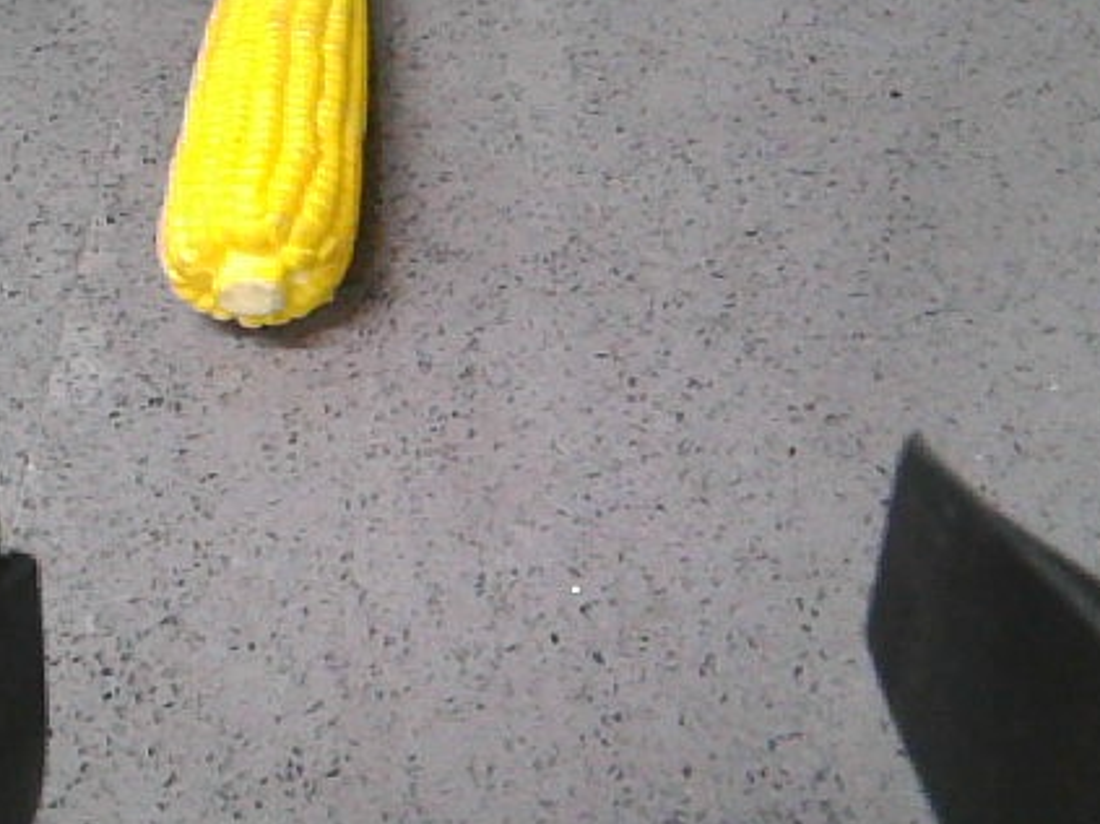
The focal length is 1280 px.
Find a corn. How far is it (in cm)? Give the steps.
Pixel: (266, 162)
Opposite edges: (191, 81), (365, 112)
Apparent size = sqrt((365 - 191)^2 + (112 - 81)^2) = 177 px
True size: about 4.8 cm
Distance from the camera = focal length * true size / apparent size = 1280 * 4.8 / 177 = 34.7 cm
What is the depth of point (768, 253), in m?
0.350
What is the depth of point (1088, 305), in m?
0.333
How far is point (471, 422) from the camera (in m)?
0.320
